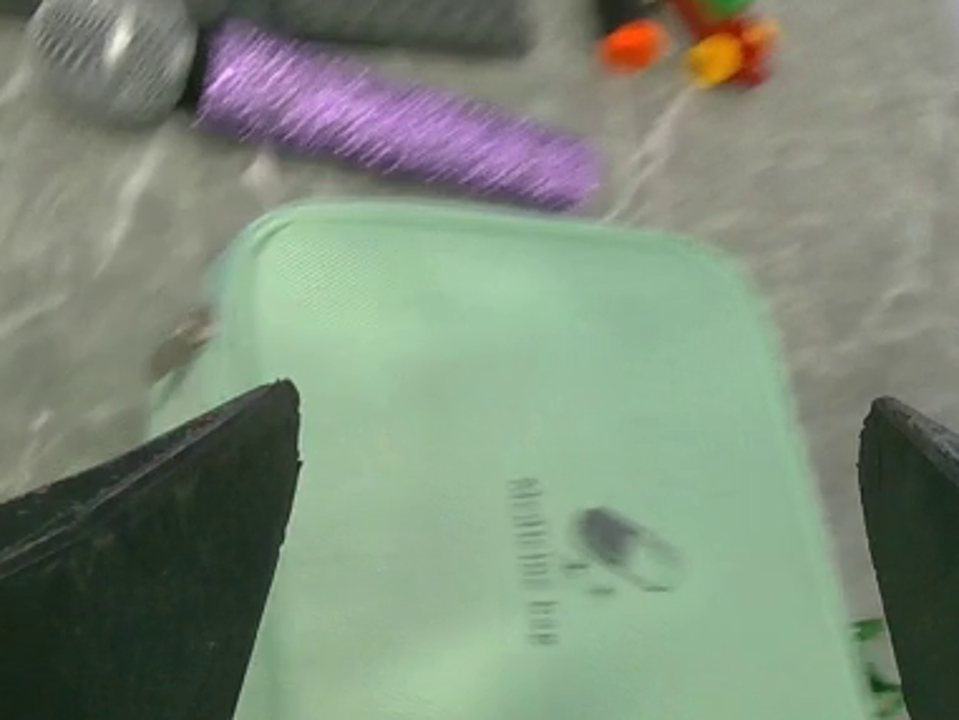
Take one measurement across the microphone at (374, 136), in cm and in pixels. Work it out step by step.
Real size ≈ 24.1 cm
Endpoints: (32, 22), (578, 204)
Size in the image = √((578 - 32)² + (204 - 22)²) = 576 px
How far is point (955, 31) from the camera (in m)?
0.821
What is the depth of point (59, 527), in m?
0.091
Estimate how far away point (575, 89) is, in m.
0.545
